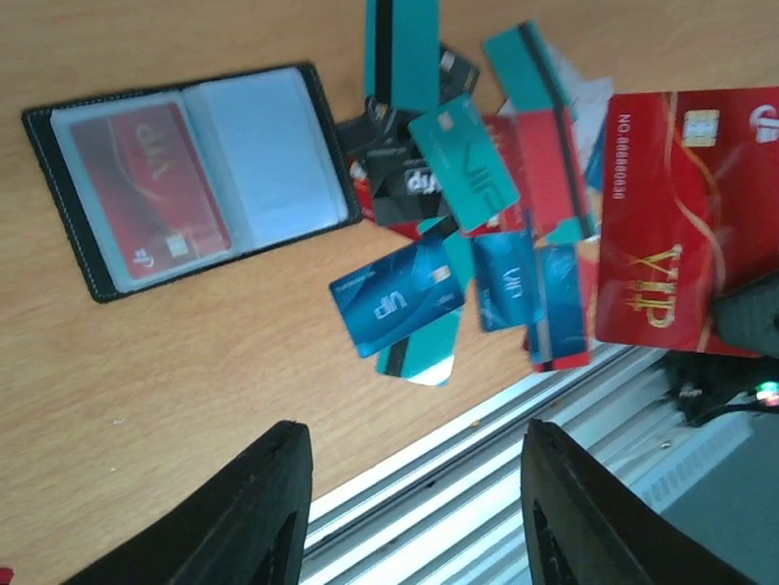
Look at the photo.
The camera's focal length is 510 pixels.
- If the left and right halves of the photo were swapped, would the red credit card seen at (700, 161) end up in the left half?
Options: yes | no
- yes
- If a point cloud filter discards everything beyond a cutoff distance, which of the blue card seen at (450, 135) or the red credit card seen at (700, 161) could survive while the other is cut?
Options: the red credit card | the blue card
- the red credit card
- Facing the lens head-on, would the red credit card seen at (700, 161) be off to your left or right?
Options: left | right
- left
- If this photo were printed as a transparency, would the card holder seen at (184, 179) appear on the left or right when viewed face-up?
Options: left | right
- left
